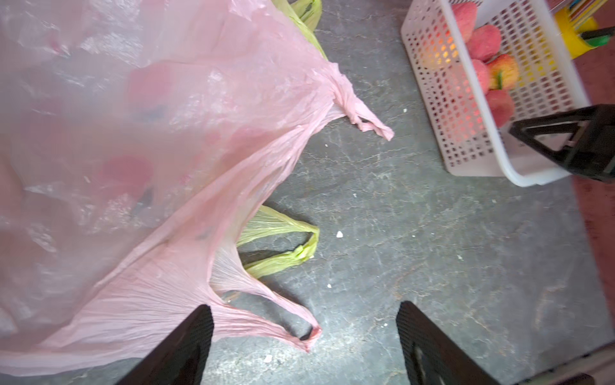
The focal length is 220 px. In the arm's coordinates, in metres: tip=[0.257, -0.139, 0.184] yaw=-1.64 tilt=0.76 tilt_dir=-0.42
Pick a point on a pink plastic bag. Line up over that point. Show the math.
Pink plastic bag: at (165, 105)
Spot straight below the gripper: (260, 272)
Offset right in the image: about -0.110 m
Offset up in the image: about 0.164 m
Image right, in the arm's axes = (cos(yaw), sin(yaw)) = (cos(-1.64), sin(-1.64)) = (-0.069, -0.998)
Image up, in the arm's axes = (-sin(yaw), cos(yaw)) = (0.998, -0.069)
Move = offset right * image right + offset up * image up = -0.110 * (-0.069, -0.998) + 0.164 * (0.998, -0.069) = (0.171, 0.098) m
New position = tip + move = (0.257, -0.139) + (0.171, 0.098) = (0.428, -0.041) m
Distance to move = sqrt(0.171^2 + 0.098^2) = 0.197 m
Lined up to begin with (within 0.02 m)? 0.197 >= 0.02, so no
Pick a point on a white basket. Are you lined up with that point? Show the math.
White basket: at (481, 151)
Spot straight below the gripper: (260, 272)
Offset right in the image: about 0.287 m
Offset up in the image: about 0.144 m
Image right, in the arm's axes = (cos(yaw), sin(yaw)) = (cos(-1.64), sin(-1.64)) = (-0.069, -0.998)
Image up, in the arm's axes = (-sin(yaw), cos(yaw)) = (0.998, -0.069)
Move = offset right * image right + offset up * image up = 0.287 * (-0.069, -0.998) + 0.144 * (0.998, -0.069) = (0.124, -0.296) m
New position = tip + move = (0.257, -0.139) + (0.124, -0.296) = (0.381, -0.435) m
Distance to move = sqrt(0.124^2 + (-0.296)^2) = 0.321 m
Lined up (within 0.02 m)? 0.321 >= 0.02, so no
